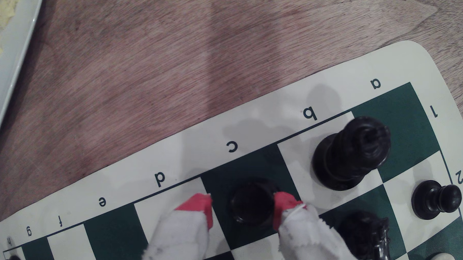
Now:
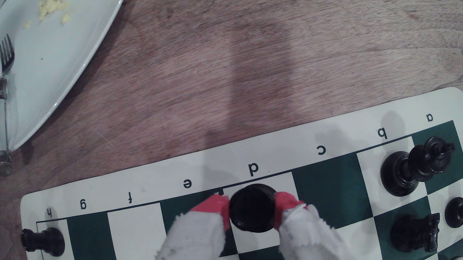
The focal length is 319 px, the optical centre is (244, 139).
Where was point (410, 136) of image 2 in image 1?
[350, 111]
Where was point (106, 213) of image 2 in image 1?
[46, 238]
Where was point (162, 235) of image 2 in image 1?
[91, 254]
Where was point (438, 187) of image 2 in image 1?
[397, 172]
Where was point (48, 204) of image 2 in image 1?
[7, 234]
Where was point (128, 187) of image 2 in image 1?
[57, 211]
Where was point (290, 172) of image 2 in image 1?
[199, 177]
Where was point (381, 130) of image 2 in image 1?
[308, 110]
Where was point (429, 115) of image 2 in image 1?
[374, 81]
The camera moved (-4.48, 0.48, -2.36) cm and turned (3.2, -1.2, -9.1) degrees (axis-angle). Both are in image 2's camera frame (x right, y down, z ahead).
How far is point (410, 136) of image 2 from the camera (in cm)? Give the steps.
Match in image 1: (350, 111)
Lens distortion: too large to triangulate
Depth ≈ 16.1 cm
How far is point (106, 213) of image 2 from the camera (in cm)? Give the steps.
Match in image 1: (46, 238)
Lens distortion: too large to triangulate
Depth ≈ 17.2 cm
